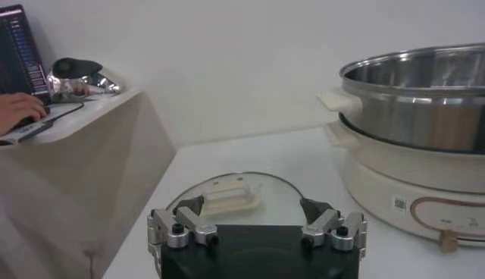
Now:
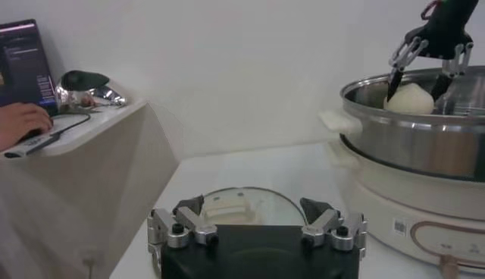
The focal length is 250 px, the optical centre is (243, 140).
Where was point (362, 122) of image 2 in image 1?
[362, 100]
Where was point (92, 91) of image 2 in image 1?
[85, 79]
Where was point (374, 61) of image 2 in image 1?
[372, 42]
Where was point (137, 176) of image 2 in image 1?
[134, 165]
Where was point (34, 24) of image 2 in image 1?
[21, 10]
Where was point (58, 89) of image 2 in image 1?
[50, 77]
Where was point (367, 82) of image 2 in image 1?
[367, 62]
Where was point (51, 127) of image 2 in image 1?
[44, 116]
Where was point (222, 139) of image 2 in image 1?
[219, 126]
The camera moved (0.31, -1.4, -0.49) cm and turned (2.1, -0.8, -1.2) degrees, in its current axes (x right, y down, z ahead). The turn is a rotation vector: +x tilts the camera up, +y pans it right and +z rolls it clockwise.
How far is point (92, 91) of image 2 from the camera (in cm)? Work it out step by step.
Match in image 1: (85, 79)
Lens distortion: small
Without the rotation = (85, 79) rotated by (-2.1, 0.8, 1.2) degrees = (92, 86)
Shift in y = 86 − 91 = -5 px, too small to triangulate
Depth ≈ 65.8 cm
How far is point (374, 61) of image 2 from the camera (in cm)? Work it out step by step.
Match in image 1: (372, 42)
Lens distortion: small
Without the rotation = (372, 42) rotated by (-2.1, 0.8, 1.2) degrees = (377, 54)
Shift in y = 54 − 61 = -7 px, too small to triangulate
Depth ≈ 66.1 cm
